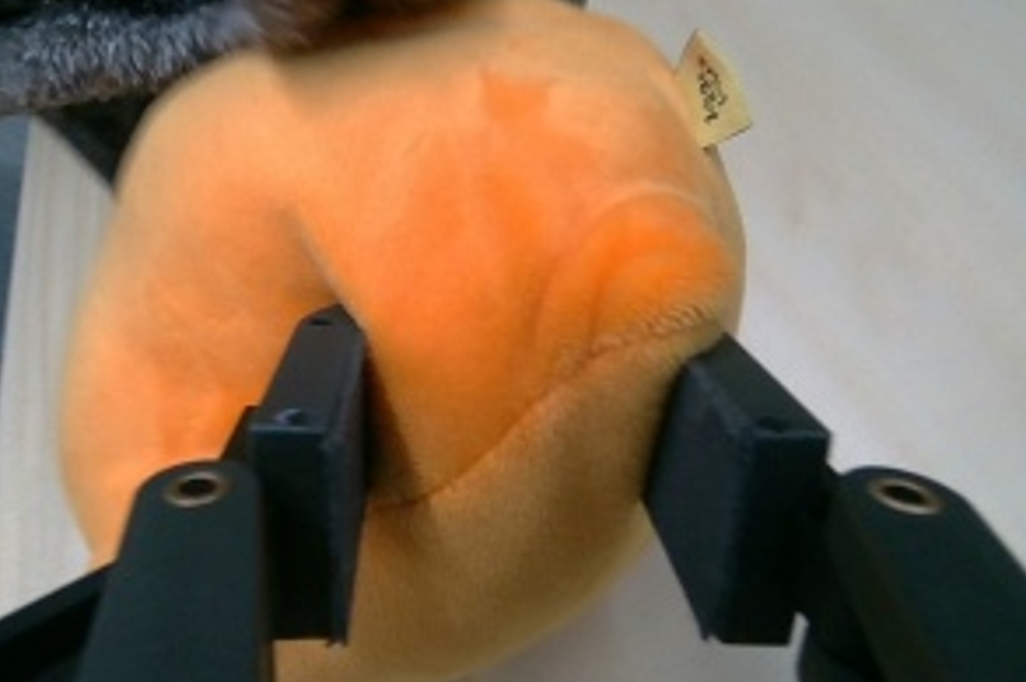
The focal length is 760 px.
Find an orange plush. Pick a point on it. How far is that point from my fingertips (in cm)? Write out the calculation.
Where the fingertips would meet: at (487, 348), depth ≈ 11.2 cm
Orange plush: at (456, 253), depth ≈ 8.7 cm
Ahead = object depth - fingertip depth = 8.7 - 11.2 = -2.5 cm
Right of the fingertips ≈ -0.5 cm
Down from the fingertips ≈ -1.2 cm
Straight-line distance = √(ahead² + right² + down²) = √((-2.5)² + (-0.5)² + (-1.2)²) = 2.8 cm
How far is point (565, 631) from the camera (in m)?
0.161
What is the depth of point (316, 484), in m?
0.070
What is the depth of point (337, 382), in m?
0.078
